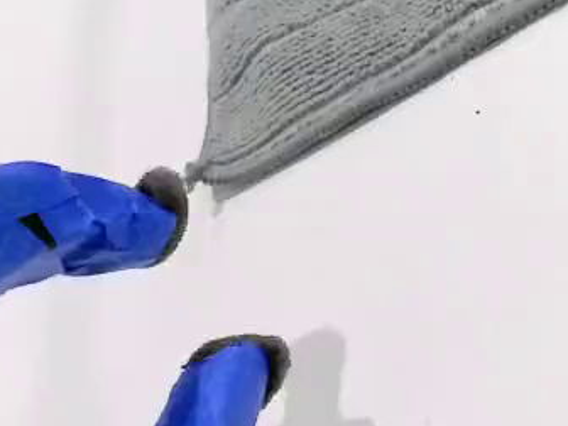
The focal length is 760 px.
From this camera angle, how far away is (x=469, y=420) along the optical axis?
0.122 metres

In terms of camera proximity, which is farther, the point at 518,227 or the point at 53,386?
the point at 53,386

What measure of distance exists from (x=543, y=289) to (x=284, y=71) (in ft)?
0.316

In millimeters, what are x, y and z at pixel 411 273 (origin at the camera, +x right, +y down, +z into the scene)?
(24, 11, 142)

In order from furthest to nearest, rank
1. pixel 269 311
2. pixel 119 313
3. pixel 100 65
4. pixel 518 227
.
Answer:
pixel 100 65 > pixel 119 313 > pixel 269 311 > pixel 518 227

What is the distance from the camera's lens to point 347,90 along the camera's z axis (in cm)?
17.3

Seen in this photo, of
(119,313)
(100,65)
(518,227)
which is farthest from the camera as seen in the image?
(100,65)

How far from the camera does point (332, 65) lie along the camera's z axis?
18.0 centimetres

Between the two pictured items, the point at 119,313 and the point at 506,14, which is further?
the point at 119,313

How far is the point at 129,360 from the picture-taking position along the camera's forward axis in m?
0.200

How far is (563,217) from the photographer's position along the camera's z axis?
12.2cm

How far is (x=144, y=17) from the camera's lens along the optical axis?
0.267 m

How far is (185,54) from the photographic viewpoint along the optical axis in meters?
0.237

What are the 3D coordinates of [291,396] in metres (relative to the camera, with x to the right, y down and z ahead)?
(0.002, 0.038, 0.155)

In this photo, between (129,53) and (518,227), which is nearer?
(518,227)

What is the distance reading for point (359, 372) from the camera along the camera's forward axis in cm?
14.3

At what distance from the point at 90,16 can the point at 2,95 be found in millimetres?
67

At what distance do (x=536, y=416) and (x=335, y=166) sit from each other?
2.89 inches

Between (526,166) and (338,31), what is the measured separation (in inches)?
2.72

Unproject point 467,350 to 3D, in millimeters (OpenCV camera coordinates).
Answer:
(31, 23, 127)

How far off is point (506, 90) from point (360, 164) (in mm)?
35

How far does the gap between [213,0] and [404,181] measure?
0.110m

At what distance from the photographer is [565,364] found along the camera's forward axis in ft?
0.372
